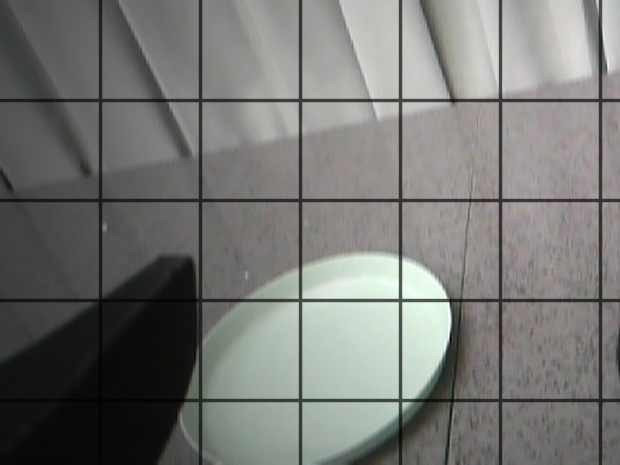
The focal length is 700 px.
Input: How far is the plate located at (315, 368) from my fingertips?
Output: 38.0 cm
